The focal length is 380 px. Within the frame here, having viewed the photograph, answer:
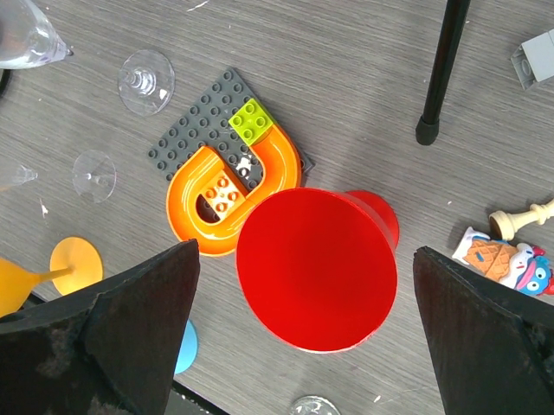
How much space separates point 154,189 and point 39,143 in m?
0.165

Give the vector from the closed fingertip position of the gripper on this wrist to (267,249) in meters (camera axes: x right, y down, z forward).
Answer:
(-0.015, 0.006, 0.057)

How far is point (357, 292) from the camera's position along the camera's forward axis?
7.54 inches

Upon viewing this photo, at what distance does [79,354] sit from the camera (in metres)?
0.078

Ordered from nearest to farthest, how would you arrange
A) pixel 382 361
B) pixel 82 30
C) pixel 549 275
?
pixel 549 275, pixel 382 361, pixel 82 30

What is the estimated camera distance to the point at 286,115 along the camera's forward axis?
35.8cm

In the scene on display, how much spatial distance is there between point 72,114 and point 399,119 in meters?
0.360

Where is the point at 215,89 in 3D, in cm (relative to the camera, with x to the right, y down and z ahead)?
(-6.0, -11.6, 37.4)

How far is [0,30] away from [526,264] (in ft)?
1.286

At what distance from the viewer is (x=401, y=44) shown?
32.0 centimetres

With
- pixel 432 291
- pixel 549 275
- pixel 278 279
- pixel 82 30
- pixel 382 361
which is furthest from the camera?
pixel 82 30

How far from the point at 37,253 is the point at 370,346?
40.0 centimetres

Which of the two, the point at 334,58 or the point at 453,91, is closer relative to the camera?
the point at 453,91

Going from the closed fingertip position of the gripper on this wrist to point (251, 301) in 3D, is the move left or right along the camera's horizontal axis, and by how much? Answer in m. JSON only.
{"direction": "left", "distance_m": 0.023}

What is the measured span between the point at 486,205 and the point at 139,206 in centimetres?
34.6

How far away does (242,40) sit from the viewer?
369 millimetres

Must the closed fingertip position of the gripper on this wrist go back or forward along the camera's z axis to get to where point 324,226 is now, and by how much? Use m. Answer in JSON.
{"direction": "forward", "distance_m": 0.044}

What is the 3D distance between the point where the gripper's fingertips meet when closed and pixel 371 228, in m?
0.046

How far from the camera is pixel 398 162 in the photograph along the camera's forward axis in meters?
0.326

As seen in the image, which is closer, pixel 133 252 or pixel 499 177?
pixel 499 177

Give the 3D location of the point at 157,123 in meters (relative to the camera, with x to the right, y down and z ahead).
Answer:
(-0.125, -0.089, 0.406)

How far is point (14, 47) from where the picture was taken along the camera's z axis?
25.8cm

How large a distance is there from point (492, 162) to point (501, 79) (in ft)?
0.227

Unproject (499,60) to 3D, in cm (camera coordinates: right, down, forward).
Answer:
(18.5, -12.3, 29.4)

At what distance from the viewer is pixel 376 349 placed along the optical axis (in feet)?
1.118

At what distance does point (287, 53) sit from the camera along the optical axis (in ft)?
1.164

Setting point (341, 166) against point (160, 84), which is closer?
point (341, 166)
